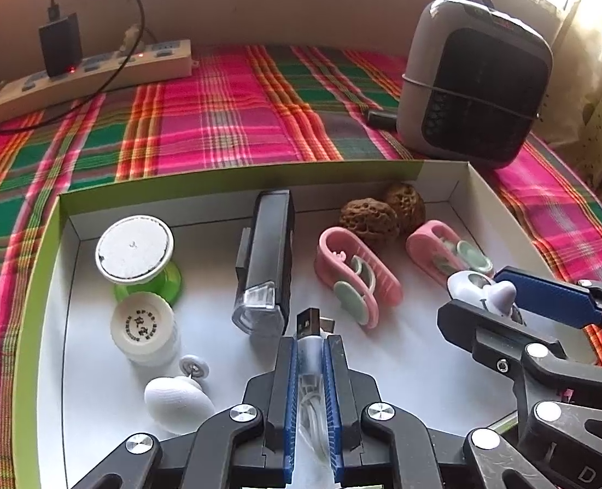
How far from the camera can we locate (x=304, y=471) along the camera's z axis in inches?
4.08

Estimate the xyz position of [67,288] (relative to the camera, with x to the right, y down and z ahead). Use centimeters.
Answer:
(-11.3, 2.0, 13.4)

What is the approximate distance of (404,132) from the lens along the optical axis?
0.243 m

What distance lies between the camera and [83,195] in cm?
14.0

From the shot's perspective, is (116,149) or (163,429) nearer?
(163,429)

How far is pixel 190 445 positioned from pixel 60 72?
1.295 feet

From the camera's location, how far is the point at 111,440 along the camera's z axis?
0.100 m

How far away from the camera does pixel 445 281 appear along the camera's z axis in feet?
0.547

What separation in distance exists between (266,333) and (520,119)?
9.56 inches

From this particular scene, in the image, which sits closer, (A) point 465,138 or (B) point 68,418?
(B) point 68,418

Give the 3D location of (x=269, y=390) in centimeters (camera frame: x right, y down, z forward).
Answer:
(-0.9, 4.0, 8.6)

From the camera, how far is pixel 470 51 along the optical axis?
7.20 inches

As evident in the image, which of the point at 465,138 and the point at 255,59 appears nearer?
the point at 465,138

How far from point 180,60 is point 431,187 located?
0.277 metres

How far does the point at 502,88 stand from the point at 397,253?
15.5cm

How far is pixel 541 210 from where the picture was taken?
24.0 centimetres

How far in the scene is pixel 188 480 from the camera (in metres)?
0.052

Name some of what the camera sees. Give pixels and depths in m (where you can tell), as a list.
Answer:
- white USB cable (312, 342)
- green-and-white spool (137, 252): 0.122 m
- black bike light (268, 260): 0.134 m
- white jar (145, 329): 0.114 m
